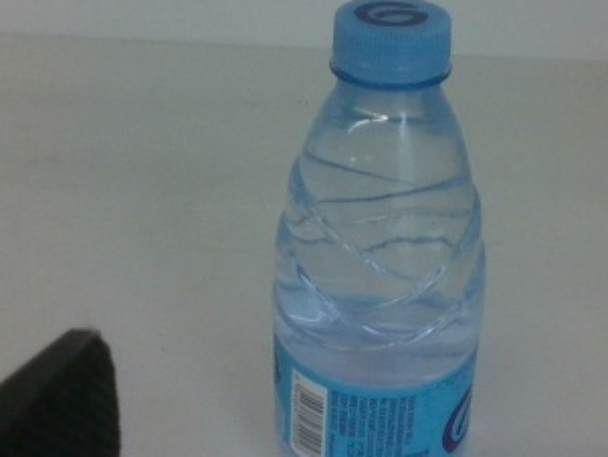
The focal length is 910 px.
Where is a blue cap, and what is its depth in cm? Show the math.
Pixel: (392, 35)
Opposite edges: (334, 43), (449, 43)
Size in pixels = 449 - 334 = 115 px
Actual size ≈ 2.9 cm
Distance from the camera = focal length * actual size / size in pixels = 910 * 2.9 / 115 = 22.9 cm
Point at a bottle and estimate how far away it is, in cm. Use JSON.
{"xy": [378, 280], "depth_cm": 24.5}
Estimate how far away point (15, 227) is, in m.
0.431
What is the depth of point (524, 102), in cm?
58.5
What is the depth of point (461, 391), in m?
0.273
